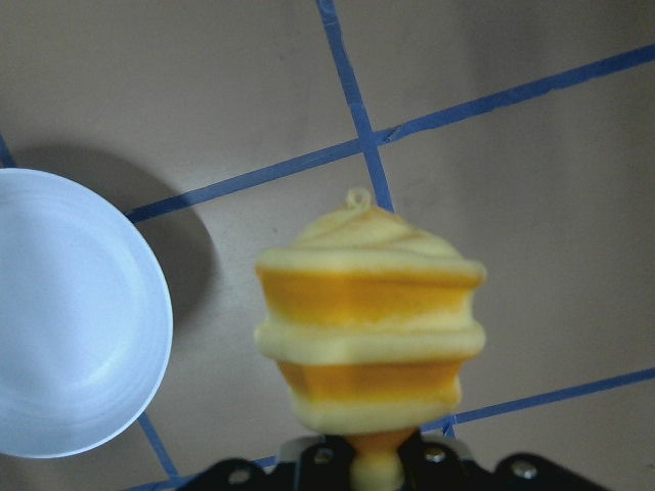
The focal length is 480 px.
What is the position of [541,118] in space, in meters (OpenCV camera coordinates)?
(0.139, -0.084, 0.310)

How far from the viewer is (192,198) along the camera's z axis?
337 mm

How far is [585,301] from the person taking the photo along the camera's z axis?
354 mm

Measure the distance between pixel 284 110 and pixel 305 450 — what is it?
24.2 cm

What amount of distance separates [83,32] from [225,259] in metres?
0.174

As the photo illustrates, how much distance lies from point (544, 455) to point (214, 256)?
0.324 meters

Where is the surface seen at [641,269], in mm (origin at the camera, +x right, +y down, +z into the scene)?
(227, 16, 344)

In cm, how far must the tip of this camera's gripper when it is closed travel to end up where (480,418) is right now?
27.4

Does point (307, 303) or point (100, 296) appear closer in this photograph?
point (307, 303)

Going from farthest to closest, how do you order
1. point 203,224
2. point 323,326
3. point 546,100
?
point 203,224
point 546,100
point 323,326

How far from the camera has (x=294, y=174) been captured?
12.93 inches

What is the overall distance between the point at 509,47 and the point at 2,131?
13.44 inches

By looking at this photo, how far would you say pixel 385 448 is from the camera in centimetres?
11.9

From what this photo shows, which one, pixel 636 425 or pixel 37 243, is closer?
pixel 37 243

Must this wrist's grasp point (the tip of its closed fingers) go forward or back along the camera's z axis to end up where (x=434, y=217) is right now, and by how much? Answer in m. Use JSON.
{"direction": "forward", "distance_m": 0.175}

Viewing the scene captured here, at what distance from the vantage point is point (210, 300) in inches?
14.33

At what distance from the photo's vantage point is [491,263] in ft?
1.136

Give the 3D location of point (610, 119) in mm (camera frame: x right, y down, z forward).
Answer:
(184, -84, 309)

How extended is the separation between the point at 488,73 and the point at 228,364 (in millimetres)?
287

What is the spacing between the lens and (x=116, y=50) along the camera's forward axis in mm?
304

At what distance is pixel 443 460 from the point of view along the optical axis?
114 millimetres

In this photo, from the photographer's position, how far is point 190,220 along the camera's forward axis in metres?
0.342

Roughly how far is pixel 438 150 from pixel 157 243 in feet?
0.695

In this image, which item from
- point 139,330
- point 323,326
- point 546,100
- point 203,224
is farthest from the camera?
point 139,330

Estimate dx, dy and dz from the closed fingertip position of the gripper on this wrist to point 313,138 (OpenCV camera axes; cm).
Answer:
(-2.2, -13.1, 15.9)

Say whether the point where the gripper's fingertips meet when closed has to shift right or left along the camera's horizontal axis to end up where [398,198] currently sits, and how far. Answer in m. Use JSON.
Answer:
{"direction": "right", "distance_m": 0.037}

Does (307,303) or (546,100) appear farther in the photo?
(546,100)
